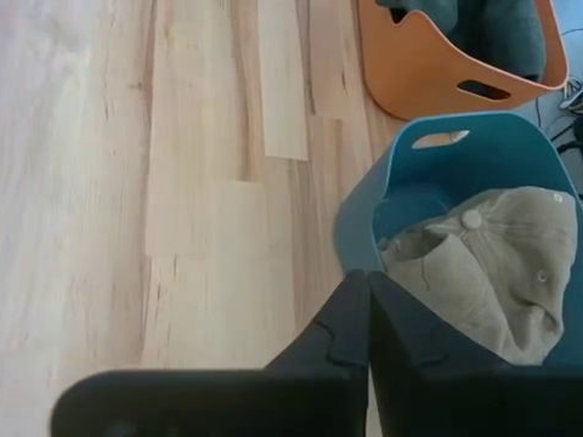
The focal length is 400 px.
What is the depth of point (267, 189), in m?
0.339
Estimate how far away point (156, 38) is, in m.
0.337
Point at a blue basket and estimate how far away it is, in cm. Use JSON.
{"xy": [420, 181], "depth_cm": 39.5}
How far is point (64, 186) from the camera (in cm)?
27.1
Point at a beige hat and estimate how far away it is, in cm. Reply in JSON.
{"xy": [480, 243], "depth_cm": 30.2}
